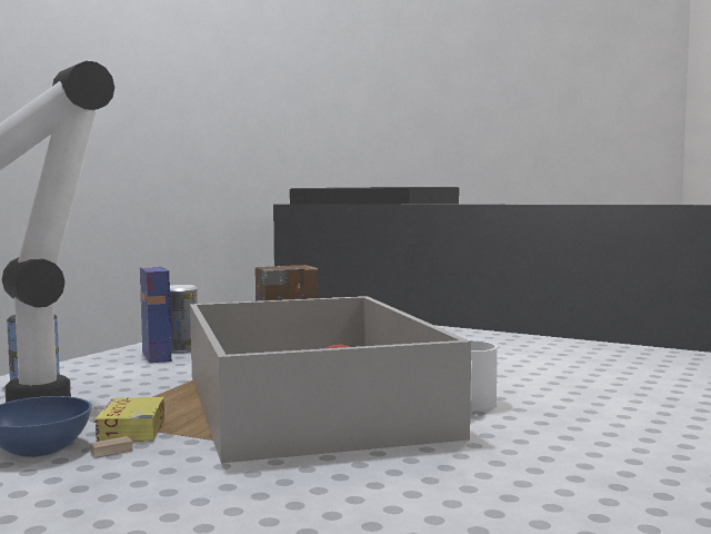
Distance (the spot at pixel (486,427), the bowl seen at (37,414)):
562 mm
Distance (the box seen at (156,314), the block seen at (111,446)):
474 mm
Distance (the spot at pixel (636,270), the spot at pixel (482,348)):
519 mm
